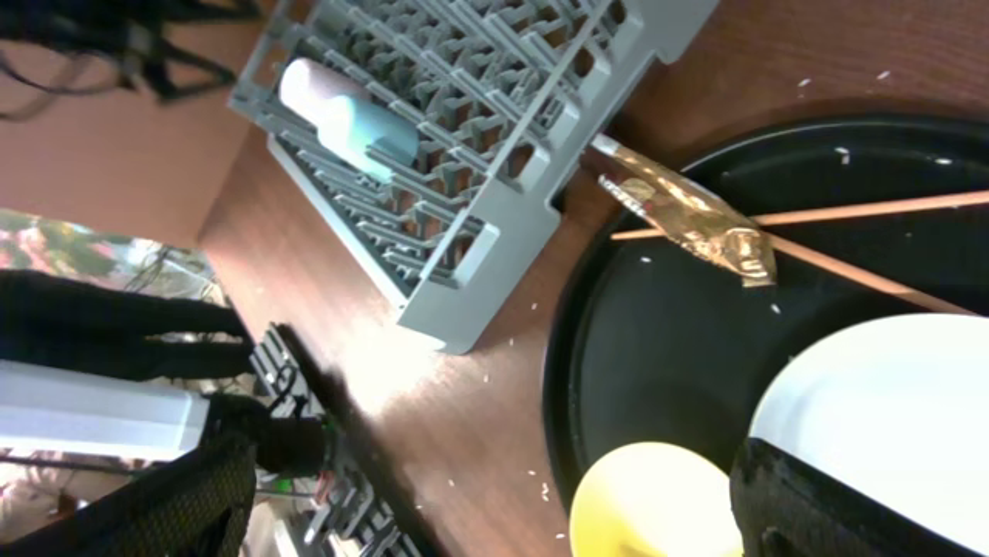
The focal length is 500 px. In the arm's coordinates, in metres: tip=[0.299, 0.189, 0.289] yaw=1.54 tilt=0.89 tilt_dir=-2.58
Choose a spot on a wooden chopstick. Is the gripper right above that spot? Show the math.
Wooden chopstick: at (955, 200)
Where the gripper would land: (746, 430)
Gap right in the image ≈ 0.127 m
Gap up in the image ≈ 0.129 m
Image right, in the arm's axes = (cos(yaw), sin(yaw)) = (cos(1.54), sin(1.54)) = (0.031, 1.000)
Image up, in the arm's axes = (-sin(yaw), cos(yaw)) = (-1.000, 0.031)
Move = gap right * image right + gap up * image up = 0.127 * (0.031, 1.000) + 0.129 * (-1.000, 0.031) = (-0.125, 0.131) m
Goal = tip + move = (0.299, 0.189) + (-0.125, 0.131) = (0.174, 0.320) m
Length of the move = sqrt((-0.125)^2 + 0.131^2) = 0.181 m
Lined up (within 0.02 m)? 0.181 >= 0.02, so no
